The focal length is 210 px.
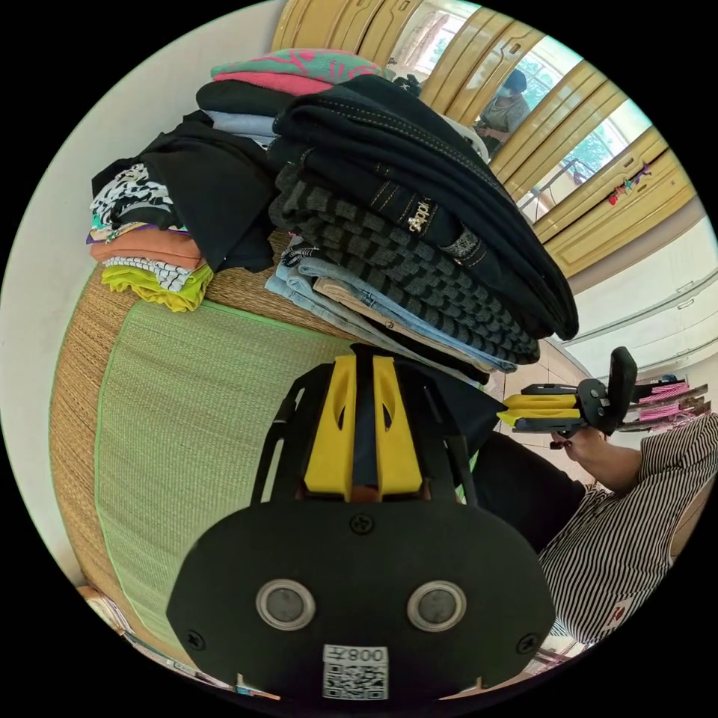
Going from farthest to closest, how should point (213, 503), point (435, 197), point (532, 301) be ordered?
point (213, 503)
point (532, 301)
point (435, 197)

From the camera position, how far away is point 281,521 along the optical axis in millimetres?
46

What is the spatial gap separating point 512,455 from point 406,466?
399 millimetres

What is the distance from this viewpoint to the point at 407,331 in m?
0.301

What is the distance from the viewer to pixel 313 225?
0.160 m

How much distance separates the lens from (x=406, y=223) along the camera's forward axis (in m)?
0.131

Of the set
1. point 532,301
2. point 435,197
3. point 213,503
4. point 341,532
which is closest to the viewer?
point 341,532

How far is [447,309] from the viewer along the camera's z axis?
22.7cm

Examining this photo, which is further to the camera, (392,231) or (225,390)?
(225,390)

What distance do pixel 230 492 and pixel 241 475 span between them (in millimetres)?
36

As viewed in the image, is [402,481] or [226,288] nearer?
[402,481]

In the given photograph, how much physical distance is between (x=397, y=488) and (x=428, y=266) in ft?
0.620

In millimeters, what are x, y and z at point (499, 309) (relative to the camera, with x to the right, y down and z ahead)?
(150, -63, 197)

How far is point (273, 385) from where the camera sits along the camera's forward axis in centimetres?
29.9

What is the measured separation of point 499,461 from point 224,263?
0.538 meters

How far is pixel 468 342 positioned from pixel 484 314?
0.048 meters

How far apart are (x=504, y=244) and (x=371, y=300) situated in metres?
0.169

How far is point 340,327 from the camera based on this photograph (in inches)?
13.20

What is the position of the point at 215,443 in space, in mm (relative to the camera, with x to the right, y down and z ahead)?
(-219, 114, 256)

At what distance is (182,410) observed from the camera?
24.9cm

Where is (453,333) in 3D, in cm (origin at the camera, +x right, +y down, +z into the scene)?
(11.3, -4.2, 24.6)

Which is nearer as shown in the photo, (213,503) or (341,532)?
(341,532)

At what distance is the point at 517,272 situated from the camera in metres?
0.146
